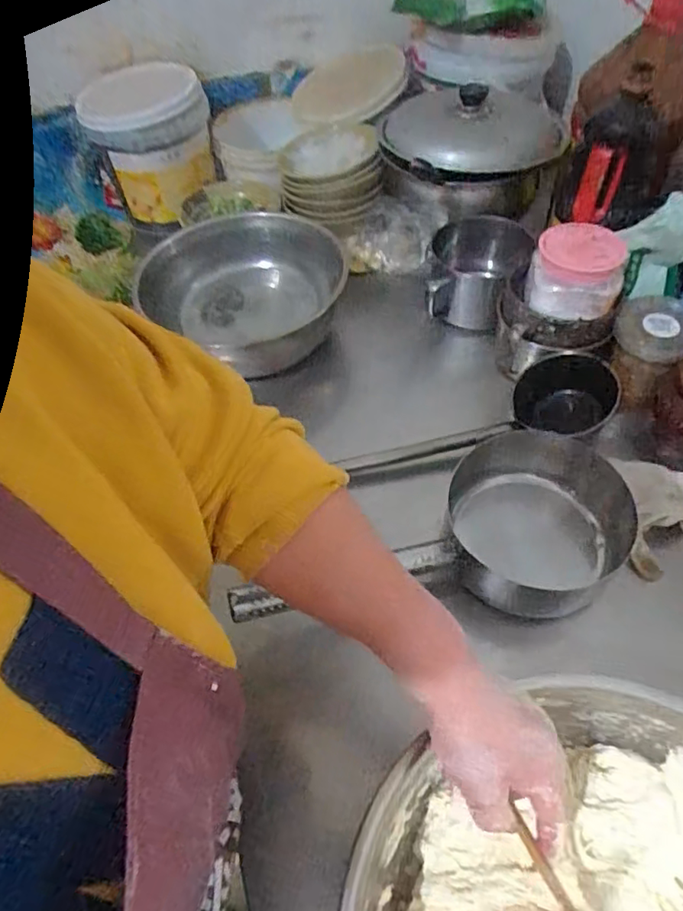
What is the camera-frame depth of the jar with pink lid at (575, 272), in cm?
65.2
